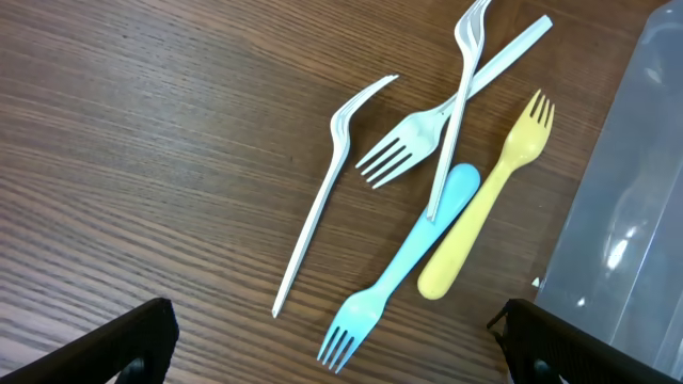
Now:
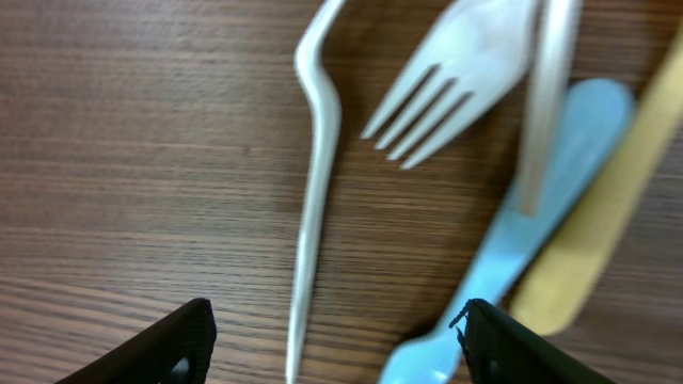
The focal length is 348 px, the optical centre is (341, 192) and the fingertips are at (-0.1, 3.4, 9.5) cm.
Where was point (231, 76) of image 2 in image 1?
[294, 119]
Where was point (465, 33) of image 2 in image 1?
[413, 127]
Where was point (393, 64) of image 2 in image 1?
[378, 134]
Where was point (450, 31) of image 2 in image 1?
[406, 125]
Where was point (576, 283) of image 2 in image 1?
[451, 268]
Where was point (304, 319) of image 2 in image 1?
[295, 271]
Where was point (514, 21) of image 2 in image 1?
[435, 129]
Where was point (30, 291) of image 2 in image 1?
[111, 218]
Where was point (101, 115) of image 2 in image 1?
[213, 120]
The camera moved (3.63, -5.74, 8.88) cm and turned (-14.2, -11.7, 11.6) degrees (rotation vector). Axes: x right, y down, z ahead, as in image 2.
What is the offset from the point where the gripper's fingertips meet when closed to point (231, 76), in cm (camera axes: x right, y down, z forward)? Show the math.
In image 1: (294, 119)
Lens distortion: small
Corrected for the turn = (294, 119) rotated by (14.2, 11.7, -11.6) degrees = (340, 29)
Shift in x = 340 - 231 = 109 px
Pixels from centre = 340 - 341 = -1 px
Depth = (focal length × move right - pixels from centre × move ahead) / shift = (348 × 3.63 - (-1) × 8.88) / 109 = (1263.24 - (-8.88)) / 109 = 1272.12 / 109 = 11.7 cm
Right of the camera = (x - centre x) × depth / focal length = (231 - 341) × 11.7 / 348 = -3.7 cm
Down from the camera = (y - centre y) × depth / focal length = (76 - 192) × 11.7 / 348 = -3.9 cm
Offset = (right, down, depth) - fingertips = (-3.7, -3.9, 11.7) - (-0.1, 3.4, 9.5) = (-3.6, -7.3, 2.2) cm
Between the fingers? no
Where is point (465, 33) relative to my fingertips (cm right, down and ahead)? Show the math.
In image 1: (413, 127)
Lens distortion: small
Corrected for the turn = (413, 127) rotated by (14.2, 11.7, -11.6) degrees = (475, 0)
Shift in y = 0 - 33 = -33 px
Pixels from centre = 0 - 192 = -192 px
Depth = (focal length × move down - pixels from centre × move ahead) / shift = (348 × (-5.74) - (-192) × 8.88) / (-33) = (-1997.52 - (-1704.96)) / (-33) = -292.56 / (-33) = 8.9 cm
Right of the camera = (x - centre x) × depth / focal length = (465 - 341) × 8.9 / 348 = 3.2 cm
Down from the camera = (y - centre y) × depth / focal length = (33 - 192) × 8.9 / 348 = -4.1 cm
Offset = (right, down, depth) - fingertips = (3.2, -4.1, 8.9) - (-0.1, 3.4, 9.5) = (3.3, -7.5, -0.6) cm
Between the fingers? no
